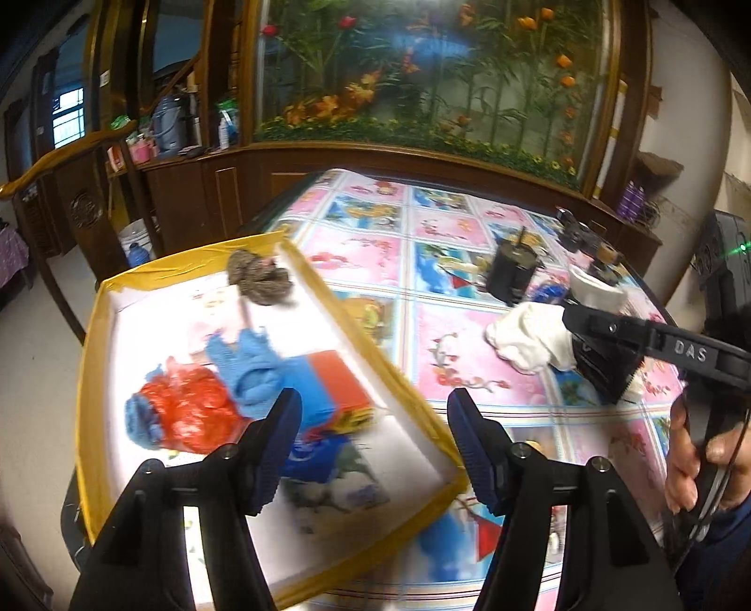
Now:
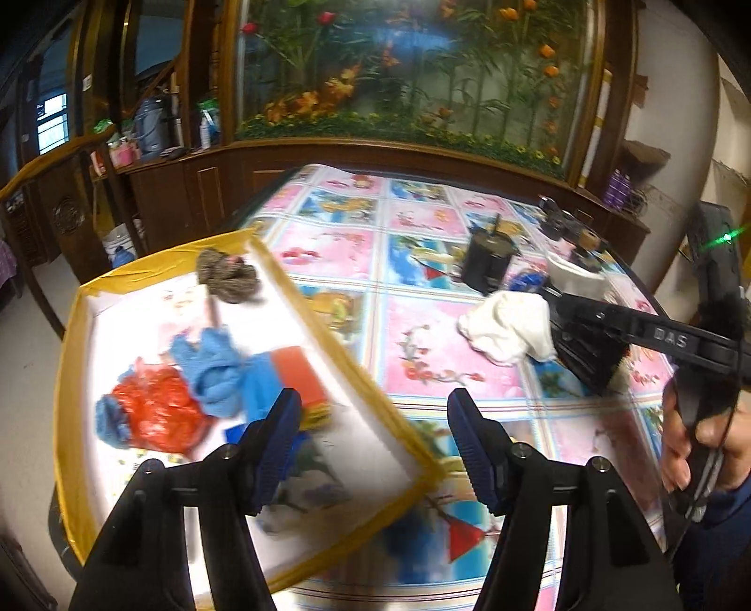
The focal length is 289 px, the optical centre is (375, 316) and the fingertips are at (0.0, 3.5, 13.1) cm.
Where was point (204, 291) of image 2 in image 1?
[236, 292]
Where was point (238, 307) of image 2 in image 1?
[270, 309]
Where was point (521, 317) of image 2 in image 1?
[545, 328]
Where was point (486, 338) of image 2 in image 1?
[512, 347]
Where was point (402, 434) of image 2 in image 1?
[439, 437]
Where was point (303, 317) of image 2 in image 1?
[338, 322]
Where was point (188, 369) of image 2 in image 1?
[227, 370]
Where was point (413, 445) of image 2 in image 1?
[450, 448]
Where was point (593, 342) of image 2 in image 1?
[609, 353]
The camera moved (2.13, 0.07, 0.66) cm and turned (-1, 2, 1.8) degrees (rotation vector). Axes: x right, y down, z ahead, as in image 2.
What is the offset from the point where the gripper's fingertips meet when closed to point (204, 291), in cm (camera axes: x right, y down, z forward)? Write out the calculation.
Match in image 1: (236, 292)
Lens distortion: too large to triangulate
Depth by eye ≈ 24.2 cm
Right of the camera ≈ -16.4 cm
Down from the camera ≈ -2.4 cm
From the fingertips = (right, down, depth) − fingertips = (-16.4, -2.4, 24.2) − (0.0, 3.5, 13.1) = (-16.4, -5.9, 11.1) cm
Between the fingers? no
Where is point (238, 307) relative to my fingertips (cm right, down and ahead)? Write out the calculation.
Match in image 1: (270, 309)
Lens distortion: too large to triangulate
Depth by eye ≈ 26.9 cm
Right of the camera ≈ -13.8 cm
Down from the camera ≈ -1.0 cm
From the fingertips = (right, down, depth) − fingertips = (-13.8, -1.0, 26.9) − (0.0, 3.5, 13.1) = (-13.8, -4.5, 13.8) cm
Between the fingers? no
